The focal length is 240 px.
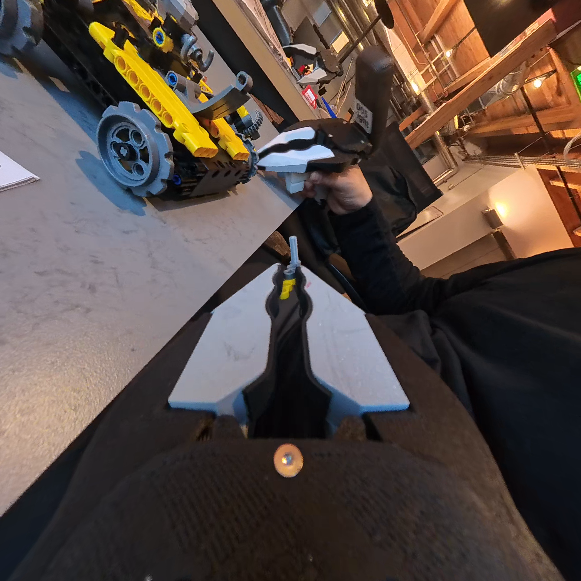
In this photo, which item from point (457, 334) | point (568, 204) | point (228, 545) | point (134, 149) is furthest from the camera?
point (568, 204)

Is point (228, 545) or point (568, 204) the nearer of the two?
point (228, 545)

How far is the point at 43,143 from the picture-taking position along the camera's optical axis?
0.109 meters

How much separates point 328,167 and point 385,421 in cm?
31.0

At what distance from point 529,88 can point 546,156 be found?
3.481ft

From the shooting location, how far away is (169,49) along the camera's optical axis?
14.0 cm

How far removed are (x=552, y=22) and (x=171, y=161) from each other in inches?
174.93

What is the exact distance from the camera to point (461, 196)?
467.4 cm

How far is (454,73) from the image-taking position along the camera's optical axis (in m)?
4.488

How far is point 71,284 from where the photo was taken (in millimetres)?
88

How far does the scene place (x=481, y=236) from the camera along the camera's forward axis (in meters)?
4.712

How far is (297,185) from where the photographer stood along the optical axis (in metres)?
0.333

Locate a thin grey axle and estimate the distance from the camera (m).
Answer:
(293, 250), 0.144 m

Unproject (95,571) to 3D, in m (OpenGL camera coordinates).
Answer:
(-0.030, -0.043, -0.037)

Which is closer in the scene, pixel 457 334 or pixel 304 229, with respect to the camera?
pixel 457 334

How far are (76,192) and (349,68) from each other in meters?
6.273

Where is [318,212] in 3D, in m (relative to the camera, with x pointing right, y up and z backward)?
(0.098, 0.274, -0.862)

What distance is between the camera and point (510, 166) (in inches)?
164.22
